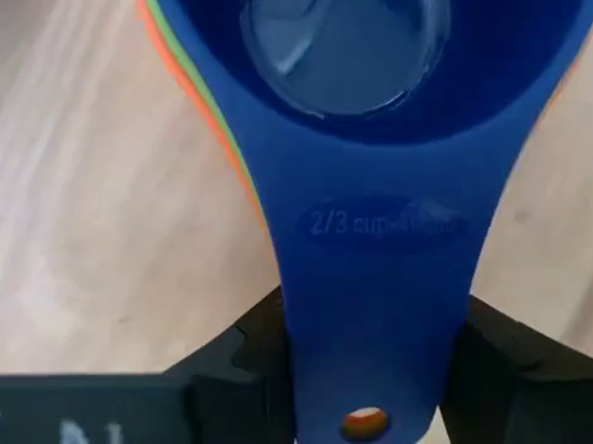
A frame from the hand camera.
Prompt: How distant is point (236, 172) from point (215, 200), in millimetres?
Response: 11mm

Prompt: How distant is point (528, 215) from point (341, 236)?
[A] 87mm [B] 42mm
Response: A

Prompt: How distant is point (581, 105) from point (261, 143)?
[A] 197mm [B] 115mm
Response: B

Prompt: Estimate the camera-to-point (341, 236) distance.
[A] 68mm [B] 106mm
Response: A

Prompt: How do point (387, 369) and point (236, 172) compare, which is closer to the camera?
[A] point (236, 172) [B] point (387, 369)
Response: B

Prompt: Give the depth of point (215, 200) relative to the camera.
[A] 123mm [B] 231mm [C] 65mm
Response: A

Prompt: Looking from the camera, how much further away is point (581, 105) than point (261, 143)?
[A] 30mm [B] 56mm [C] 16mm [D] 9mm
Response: B

